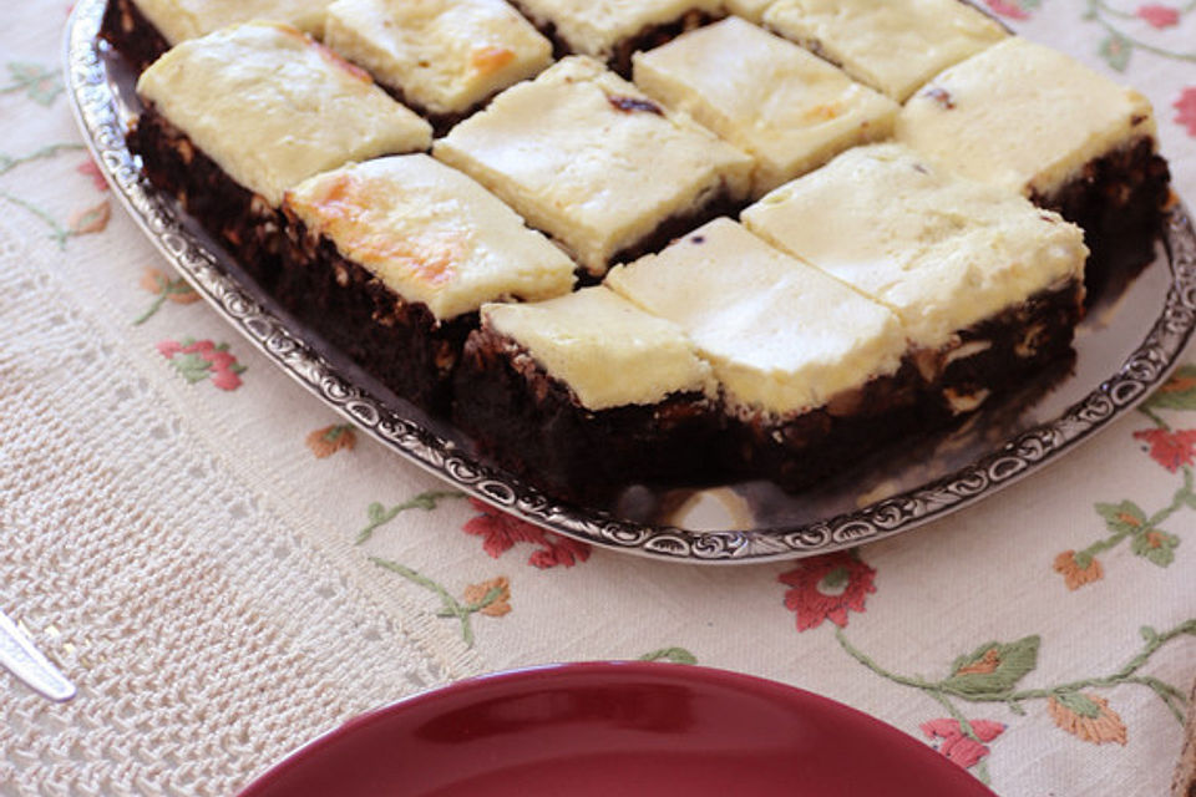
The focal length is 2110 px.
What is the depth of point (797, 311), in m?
0.363
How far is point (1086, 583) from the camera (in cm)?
35.6
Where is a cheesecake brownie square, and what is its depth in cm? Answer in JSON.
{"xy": [939, 265], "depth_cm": 36.8}
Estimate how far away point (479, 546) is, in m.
0.360
